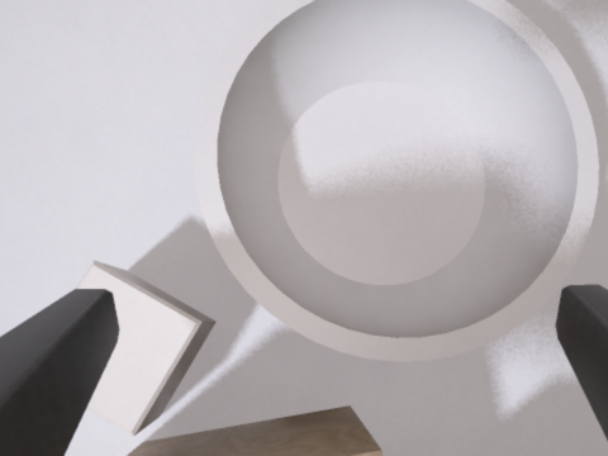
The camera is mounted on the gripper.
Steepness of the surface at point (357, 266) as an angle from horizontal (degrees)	0
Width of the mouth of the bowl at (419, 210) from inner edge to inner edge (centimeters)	7.6
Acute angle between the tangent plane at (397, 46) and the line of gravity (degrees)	34
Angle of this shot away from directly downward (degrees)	9
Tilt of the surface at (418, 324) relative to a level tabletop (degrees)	70
